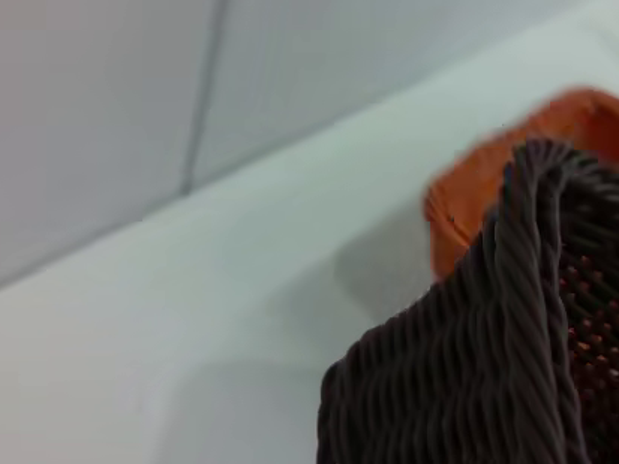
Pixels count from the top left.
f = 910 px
range to the point at (x=14, y=11) (cm): 41.0
the point at (x=245, y=99) depth from viewpoint (cm): 59.2
the point at (x=180, y=214) depth estimate (cm): 60.9
the point at (x=328, y=327) observed depth (cm): 56.5
range to the point at (x=312, y=190) (cm): 65.1
the point at (x=5, y=249) distance from viewpoint (cm): 51.8
depth of the point at (x=415, y=95) (cm): 75.5
the point at (x=14, y=11) distance from the point at (x=5, y=249) (cm): 15.8
